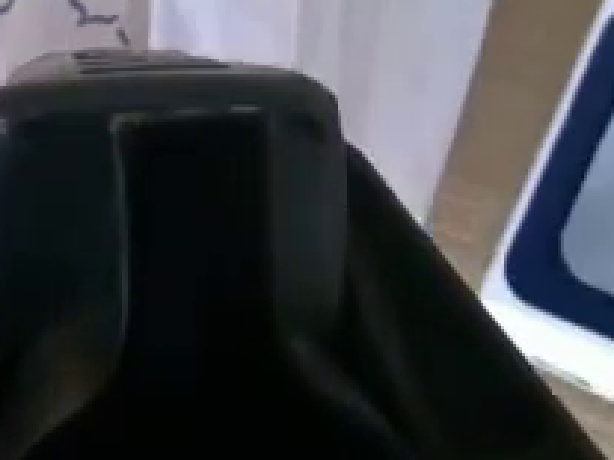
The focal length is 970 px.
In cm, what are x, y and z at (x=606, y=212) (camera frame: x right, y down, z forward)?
(7.7, -0.5, 29.1)

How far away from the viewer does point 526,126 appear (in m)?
0.364

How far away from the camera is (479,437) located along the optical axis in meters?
0.089

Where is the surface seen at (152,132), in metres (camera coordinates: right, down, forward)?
(-0.012, -0.008, 0.079)

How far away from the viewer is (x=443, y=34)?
285 mm

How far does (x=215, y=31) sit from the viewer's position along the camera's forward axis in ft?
0.679

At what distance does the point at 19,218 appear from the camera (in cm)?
8.4

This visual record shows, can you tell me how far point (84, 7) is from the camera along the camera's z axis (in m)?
0.388

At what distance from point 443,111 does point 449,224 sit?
77 mm

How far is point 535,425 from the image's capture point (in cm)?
9.1

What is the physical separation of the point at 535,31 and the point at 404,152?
0.386 ft

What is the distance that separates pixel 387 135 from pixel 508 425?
179 mm

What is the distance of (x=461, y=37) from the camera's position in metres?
0.295

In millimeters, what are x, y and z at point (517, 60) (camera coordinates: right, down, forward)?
(71, -60, 372)

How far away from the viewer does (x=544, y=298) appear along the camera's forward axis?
292mm
